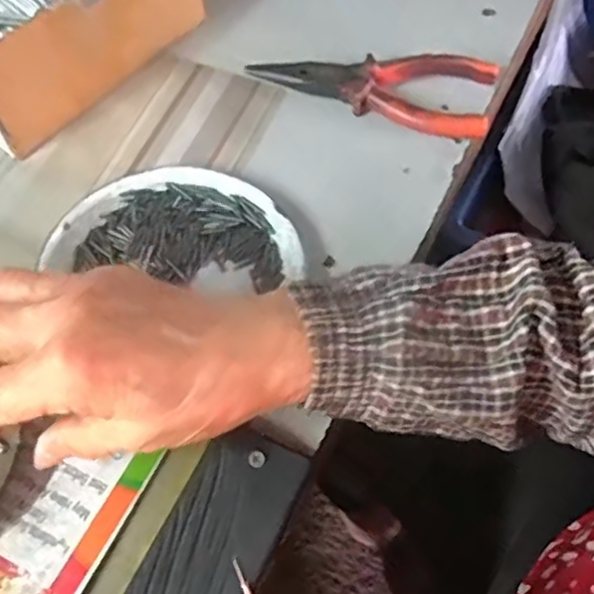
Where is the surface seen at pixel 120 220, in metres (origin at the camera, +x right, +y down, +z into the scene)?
(-0.095, -0.040, 0.386)

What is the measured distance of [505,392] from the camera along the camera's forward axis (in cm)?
28.1

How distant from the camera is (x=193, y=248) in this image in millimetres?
380

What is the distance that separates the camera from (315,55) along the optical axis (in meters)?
0.475

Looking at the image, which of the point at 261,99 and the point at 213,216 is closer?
the point at 213,216

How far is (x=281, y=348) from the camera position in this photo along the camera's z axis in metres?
0.267

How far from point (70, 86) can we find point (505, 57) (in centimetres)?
26.6

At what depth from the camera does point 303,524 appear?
94.5 cm

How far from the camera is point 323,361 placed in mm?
268

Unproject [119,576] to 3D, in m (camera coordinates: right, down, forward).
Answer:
(-0.078, 0.124, 0.294)

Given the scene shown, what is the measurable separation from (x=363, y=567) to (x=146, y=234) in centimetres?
68.8

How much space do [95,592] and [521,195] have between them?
0.435 metres

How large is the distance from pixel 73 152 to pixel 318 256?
16.4 centimetres

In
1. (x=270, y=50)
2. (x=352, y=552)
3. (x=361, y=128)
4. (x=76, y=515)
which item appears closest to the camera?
(x=76, y=515)

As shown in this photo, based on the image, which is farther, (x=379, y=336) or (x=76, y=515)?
(x=76, y=515)

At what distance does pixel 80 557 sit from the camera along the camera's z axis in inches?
11.59

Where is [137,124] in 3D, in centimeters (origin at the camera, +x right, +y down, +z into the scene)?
(-9.6, -10.2, 43.6)

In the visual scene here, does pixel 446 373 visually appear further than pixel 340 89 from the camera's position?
No

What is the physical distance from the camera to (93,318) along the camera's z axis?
25.3 centimetres

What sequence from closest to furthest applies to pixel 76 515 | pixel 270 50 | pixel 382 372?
pixel 382 372 < pixel 76 515 < pixel 270 50

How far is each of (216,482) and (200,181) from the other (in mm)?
174

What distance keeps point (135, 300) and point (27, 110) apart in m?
0.191

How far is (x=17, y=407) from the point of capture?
0.835 ft
